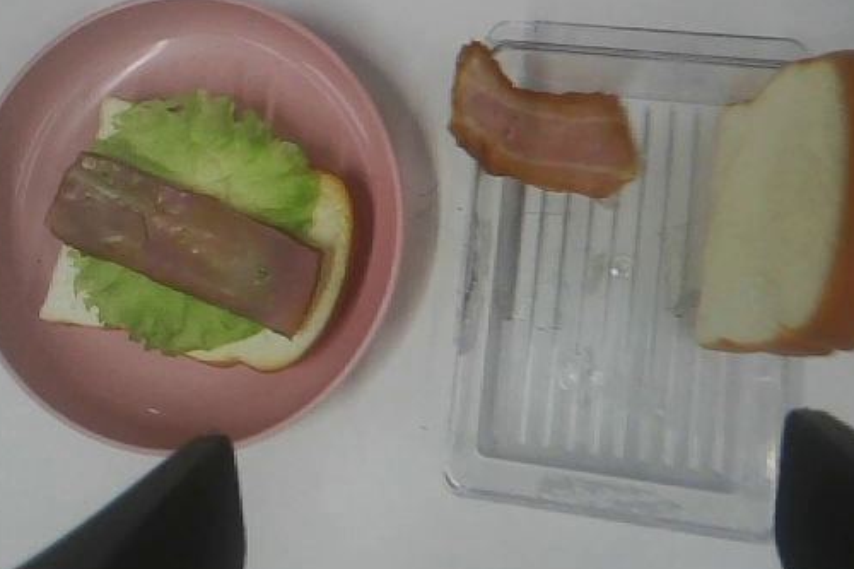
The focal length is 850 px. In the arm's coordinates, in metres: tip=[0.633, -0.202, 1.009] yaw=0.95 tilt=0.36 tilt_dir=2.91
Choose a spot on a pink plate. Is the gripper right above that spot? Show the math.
Pink plate: pixel (161, 45)
Spot straight below the gripper: (561, 314)
Error right in the picture ≈ -0.194 m
Error up in the picture ≈ 0.125 m
Picture right, in the arm's axes = (cos(yaw), sin(yaw)) = (cos(0.95), sin(0.95)) = (0.582, 0.813)
Picture up, in the arm's axes = (-sin(yaw), cos(yaw)) = (-0.813, 0.582)
Move = error right × picture right + error up × picture up = -0.194 × (0.582, 0.813) + 0.125 × (-0.813, 0.582) = (-0.215, -0.085) m
Target = tip + move = (0.633, -0.202) + (-0.215, -0.085) = (0.418, -0.287) m
Distance to move = √((-0.215)² + (-0.085)²) = 0.231 m
Lined up (within 0.02 m)? 0.231 ≥ 0.02, so no
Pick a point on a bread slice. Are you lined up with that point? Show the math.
Bread slice: pixel (810, 166)
Spot straight below the gripper: (561, 314)
Error right in the picture ≈ 0.081 m
Error up in the picture ≈ 0.059 m
Picture right, in the arm's axes = (cos(yaw), sin(yaw)) = (cos(0.95), sin(0.95)) = (0.582, 0.813)
Picture up, in the arm's axes = (-sin(yaw), cos(yaw)) = (-0.813, 0.582)
Move = error right × picture right + error up × picture up = 0.081 × (0.582, 0.813) + 0.059 × (-0.813, 0.582) = (-0.001, 0.100) m
Target = tip + move = (0.633, -0.202) + (-0.001, 0.100) = (0.632, -0.102) m
Distance to move = √((-0.001)² + 0.100²) = 0.100 m
Lined up (within 0.02 m)? 0.100 ≥ 0.02, so no
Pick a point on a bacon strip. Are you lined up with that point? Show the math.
Bacon strip: pixel (552, 140)
Spot straight below the gripper: (561, 314)
Error right in the picture ≈ -0.005 m
Error up in the picture ≈ 0.080 m
Picture right, in the arm's axes = (cos(yaw), sin(yaw)) = (cos(0.95), sin(0.95)) = (0.582, 0.813)
Picture up, in the arm's axes = (-sin(yaw), cos(yaw)) = (-0.813, 0.582)
Move = error right × picture right + error up × picture up = -0.005 × (0.582, 0.813) + 0.080 × (-0.813, 0.582) = (-0.068, 0.042) m
Target = tip + move = (0.633, -0.202) + (-0.068, 0.042) = (0.565, -0.160) m
Distance to move = √((-0.068)² + 0.042²) = 0.080 m
Lined up (within 0.02 m)? 0.080 ≥ 0.02, so no
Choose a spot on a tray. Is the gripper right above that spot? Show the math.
Tray: pixel (590, 404)
Spot straight below the gripper: (561, 314)
Error right in the picture ≈ 0.014 m
Error up in the picture ≈ -0.040 m
Picture right, in the arm's axes = (cos(yaw), sin(yaw)) = (cos(0.95), sin(0.95)) = (0.582, 0.813)
Picture up, in the arm's axes = (-sin(yaw), cos(yaw)) = (-0.813, 0.582)
Move = error right × picture right + error up × picture up = 0.014 × (0.582, 0.813) + (-0.040) × (-0.813, 0.582) = (0.041, -0.012) m
Target = tip + move = (0.633, -0.202) + (0.041, -0.012) = (0.674, -0.214) m
Distance to move = √(0.041² + (-0.012)²) = 0.043 m
Lined up (within 0.02 m)? 0.043 ≥ 0.02, so no
